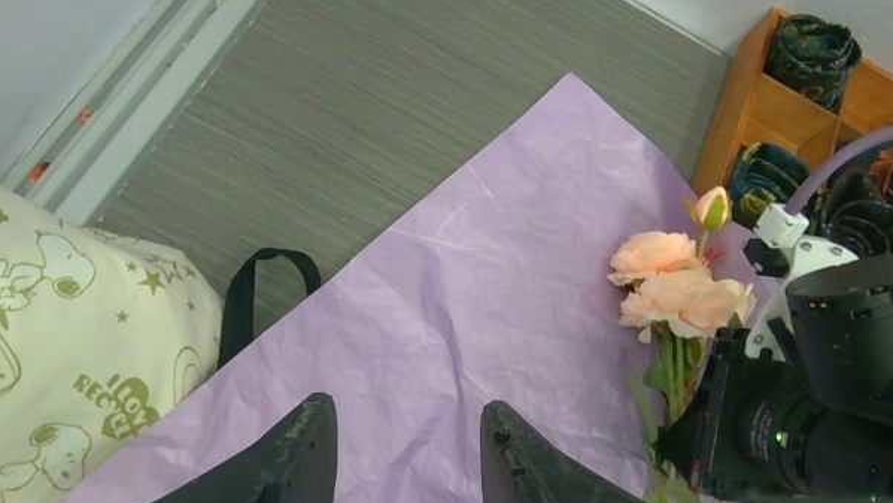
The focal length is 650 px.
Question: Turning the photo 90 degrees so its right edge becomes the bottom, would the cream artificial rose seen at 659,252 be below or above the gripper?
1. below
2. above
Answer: 1.

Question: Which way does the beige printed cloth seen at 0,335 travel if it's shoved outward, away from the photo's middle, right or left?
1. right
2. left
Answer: 2.

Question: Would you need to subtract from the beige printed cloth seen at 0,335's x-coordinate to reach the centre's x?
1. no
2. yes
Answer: 1.

